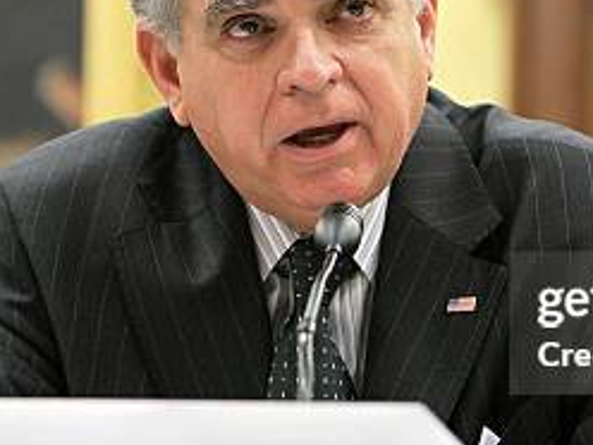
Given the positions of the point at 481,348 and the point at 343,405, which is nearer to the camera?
the point at 343,405

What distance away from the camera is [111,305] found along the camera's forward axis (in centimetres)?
471

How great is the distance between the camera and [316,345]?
4546mm

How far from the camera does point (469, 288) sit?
4562 mm

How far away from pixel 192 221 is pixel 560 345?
2.86ft

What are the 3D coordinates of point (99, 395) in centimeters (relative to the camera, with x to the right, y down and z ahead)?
(-21, 19, 464)

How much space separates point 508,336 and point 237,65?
0.40 m

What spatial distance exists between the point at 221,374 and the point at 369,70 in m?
0.38

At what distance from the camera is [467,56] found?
29.9 ft

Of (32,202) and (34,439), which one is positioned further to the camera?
(32,202)

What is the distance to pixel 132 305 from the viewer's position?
4.70m

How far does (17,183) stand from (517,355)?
94 cm

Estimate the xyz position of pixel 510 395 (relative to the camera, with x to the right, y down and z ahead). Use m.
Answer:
(0.22, 0.18, 4.43)

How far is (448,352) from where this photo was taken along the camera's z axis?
4458 mm

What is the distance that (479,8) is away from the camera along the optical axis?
9.17m

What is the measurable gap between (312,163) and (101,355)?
1.15ft

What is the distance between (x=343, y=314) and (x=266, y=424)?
75.4 inches

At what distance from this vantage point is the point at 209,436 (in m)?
2.74

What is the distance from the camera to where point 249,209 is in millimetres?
4827

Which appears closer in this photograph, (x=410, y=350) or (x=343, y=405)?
(x=343, y=405)

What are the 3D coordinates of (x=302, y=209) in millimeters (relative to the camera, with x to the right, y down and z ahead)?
(6, -14, 4626)
